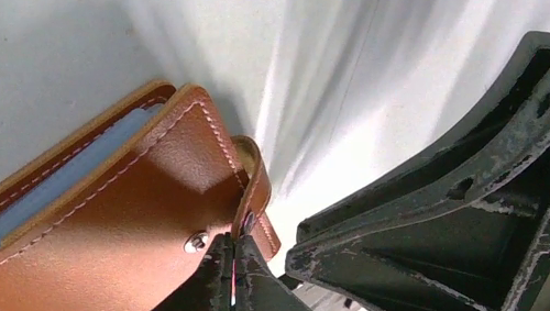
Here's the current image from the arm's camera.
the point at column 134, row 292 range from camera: 0.14 meters
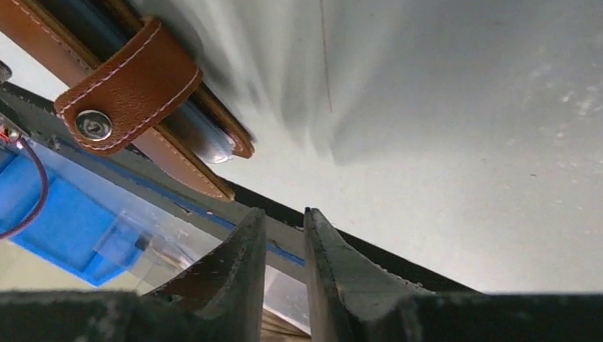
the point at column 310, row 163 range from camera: 0.15 meters
